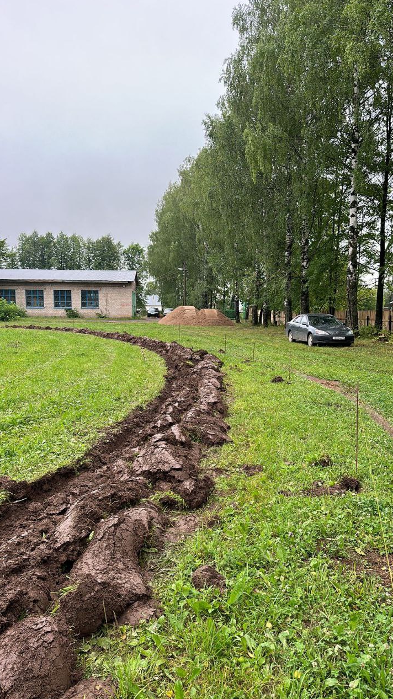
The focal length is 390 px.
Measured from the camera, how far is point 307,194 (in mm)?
16651

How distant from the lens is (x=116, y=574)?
2228 millimetres

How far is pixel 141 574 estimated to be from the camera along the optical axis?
236 cm

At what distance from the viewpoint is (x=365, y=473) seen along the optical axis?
142 inches

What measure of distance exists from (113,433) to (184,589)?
279cm

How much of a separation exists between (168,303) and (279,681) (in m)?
47.8

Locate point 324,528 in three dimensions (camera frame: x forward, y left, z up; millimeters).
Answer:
(2683, -884, -1236)

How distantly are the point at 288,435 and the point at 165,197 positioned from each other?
142ft

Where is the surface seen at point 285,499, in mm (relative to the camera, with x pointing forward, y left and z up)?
(3112, -712, -1200)

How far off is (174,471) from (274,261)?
63.8 feet

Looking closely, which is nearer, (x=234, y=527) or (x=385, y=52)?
(x=234, y=527)

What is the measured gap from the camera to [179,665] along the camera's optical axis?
176 cm

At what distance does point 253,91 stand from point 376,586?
71.4 ft

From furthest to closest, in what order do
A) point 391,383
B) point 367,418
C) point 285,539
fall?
point 391,383, point 367,418, point 285,539

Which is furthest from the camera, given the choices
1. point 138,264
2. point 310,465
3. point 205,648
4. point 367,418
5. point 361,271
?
point 138,264

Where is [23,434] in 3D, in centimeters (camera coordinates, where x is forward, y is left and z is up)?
(452, 201, -99)

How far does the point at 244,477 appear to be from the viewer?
11.8 ft

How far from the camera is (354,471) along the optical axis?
357 cm

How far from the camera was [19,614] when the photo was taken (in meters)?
2.04

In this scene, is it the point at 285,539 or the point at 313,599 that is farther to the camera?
the point at 285,539

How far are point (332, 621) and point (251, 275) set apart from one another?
24.9 metres

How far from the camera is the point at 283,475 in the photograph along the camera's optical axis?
11.6 ft

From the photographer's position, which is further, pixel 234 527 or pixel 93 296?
pixel 93 296
